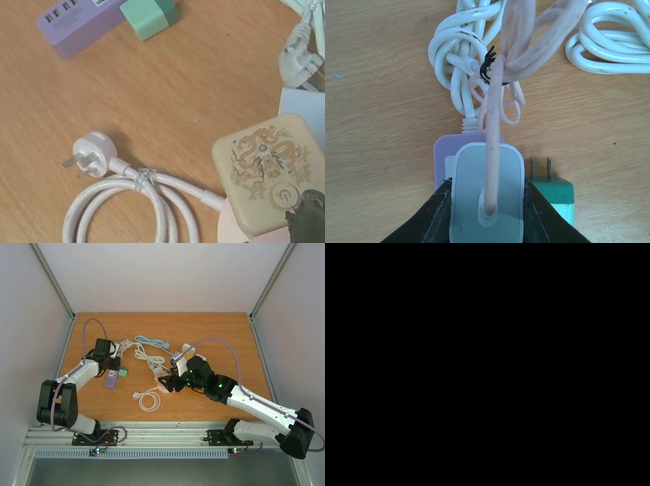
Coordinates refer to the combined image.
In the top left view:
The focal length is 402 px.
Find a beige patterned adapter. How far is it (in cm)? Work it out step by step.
Location: (273, 169)
Edges: (226, 192), (323, 153)
Span in pixels = sqrt((323 - 226)^2 + (192 - 153)^2) = 105 px
Physical span: about 5.6 cm
Distance from the camera = focal length * physical span / span in pixels = 402 * 5.6 / 105 = 21.4 cm
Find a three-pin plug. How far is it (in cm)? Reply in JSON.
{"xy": [88, 153], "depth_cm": 32.5}
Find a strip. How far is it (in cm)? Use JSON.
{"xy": [95, 6], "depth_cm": 40.2}
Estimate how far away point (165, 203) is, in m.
0.305
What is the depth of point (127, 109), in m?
0.367
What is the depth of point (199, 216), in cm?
30.0
